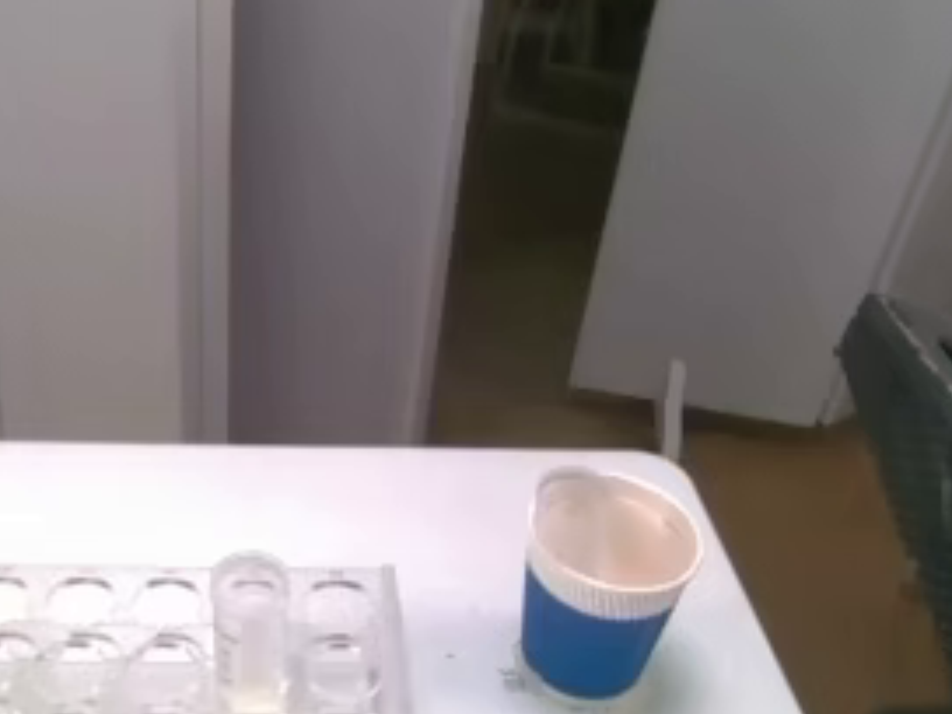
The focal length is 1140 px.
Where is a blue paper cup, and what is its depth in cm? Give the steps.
Pixel: (610, 526)
Endpoints: (602, 696), (618, 477)
Span in the image = sqrt((618 - 602)^2 + (696 - 477)^2) = 220 px
True span: about 10.1 cm
Depth = focal length * true span / span in the image = 1140 * 10.1 / 220 = 52.3 cm
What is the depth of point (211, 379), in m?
1.296
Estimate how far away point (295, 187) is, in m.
1.350
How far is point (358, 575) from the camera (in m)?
0.501
